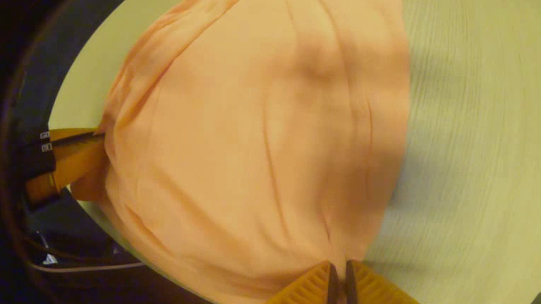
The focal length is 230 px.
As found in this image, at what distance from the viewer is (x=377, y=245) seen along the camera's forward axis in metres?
0.124

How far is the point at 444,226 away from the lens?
0.110 meters

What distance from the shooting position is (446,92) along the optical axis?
11.5 centimetres

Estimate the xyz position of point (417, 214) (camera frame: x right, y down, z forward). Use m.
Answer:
(0.092, 0.046, 0.117)

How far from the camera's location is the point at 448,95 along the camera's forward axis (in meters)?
0.114

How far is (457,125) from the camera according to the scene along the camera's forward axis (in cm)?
11.1

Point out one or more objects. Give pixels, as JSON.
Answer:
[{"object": "shirt", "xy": [262, 111]}]

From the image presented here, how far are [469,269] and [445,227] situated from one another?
0.056 m

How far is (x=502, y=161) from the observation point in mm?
98

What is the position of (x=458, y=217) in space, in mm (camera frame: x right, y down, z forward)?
(124, 51, 107)

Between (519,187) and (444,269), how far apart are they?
98 mm

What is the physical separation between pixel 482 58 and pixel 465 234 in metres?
0.161

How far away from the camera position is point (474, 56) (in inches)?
4.22

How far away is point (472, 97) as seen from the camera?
10.8 centimetres

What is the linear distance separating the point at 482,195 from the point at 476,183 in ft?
0.040
